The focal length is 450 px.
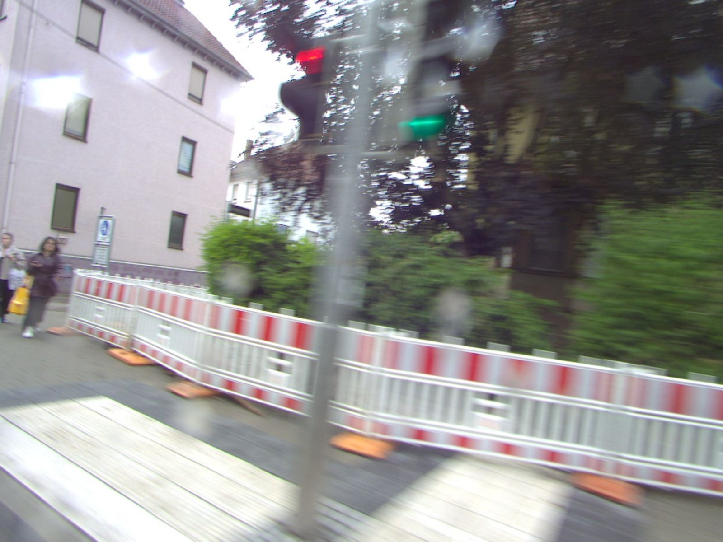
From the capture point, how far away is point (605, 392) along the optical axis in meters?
3.82

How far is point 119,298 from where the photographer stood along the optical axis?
6.83 m

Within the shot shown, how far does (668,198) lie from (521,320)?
347 cm

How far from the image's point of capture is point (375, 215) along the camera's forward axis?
11.7 meters

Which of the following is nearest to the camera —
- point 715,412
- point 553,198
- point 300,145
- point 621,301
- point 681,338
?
point 300,145

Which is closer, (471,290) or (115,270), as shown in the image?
(471,290)

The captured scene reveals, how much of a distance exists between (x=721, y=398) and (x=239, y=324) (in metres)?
4.53

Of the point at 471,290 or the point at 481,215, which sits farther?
the point at 481,215

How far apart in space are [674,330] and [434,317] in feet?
8.60

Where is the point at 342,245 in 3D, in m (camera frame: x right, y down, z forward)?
(-0.11, -0.14, 2.53)

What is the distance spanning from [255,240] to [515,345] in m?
5.00

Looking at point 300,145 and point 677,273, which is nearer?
point 300,145

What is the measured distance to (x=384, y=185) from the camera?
8.92 metres

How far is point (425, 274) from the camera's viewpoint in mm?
5902

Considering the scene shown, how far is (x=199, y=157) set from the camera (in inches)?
806

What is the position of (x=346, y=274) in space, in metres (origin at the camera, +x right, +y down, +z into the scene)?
(-0.08, 0.02, 2.52)

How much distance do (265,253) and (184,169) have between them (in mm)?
14017

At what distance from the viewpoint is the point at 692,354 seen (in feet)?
14.3

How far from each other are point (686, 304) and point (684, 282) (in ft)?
0.67

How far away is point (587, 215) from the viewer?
8782mm

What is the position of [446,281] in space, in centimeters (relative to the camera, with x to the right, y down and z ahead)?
(109, 13, 568)

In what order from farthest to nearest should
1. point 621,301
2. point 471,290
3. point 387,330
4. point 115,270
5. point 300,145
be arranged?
point 115,270
point 387,330
point 471,290
point 621,301
point 300,145

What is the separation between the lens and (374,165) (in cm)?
247
